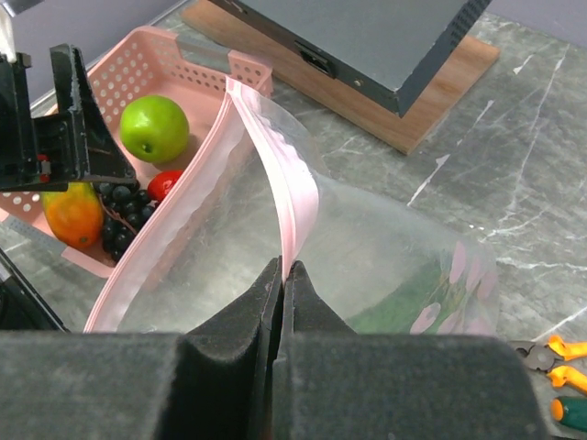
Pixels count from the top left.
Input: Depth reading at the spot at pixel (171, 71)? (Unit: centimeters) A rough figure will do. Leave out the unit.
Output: 54
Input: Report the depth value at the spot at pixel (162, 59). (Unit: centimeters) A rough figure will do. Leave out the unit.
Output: 53
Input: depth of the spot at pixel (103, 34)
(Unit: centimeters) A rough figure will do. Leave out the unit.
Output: 65
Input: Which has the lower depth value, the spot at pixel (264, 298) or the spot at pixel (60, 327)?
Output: spot at pixel (264, 298)
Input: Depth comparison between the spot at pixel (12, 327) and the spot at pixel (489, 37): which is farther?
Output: spot at pixel (489, 37)
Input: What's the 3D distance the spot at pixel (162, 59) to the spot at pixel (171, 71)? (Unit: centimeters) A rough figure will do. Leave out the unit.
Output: 2
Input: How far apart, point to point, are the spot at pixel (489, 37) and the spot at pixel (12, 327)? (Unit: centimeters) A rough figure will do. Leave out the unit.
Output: 71
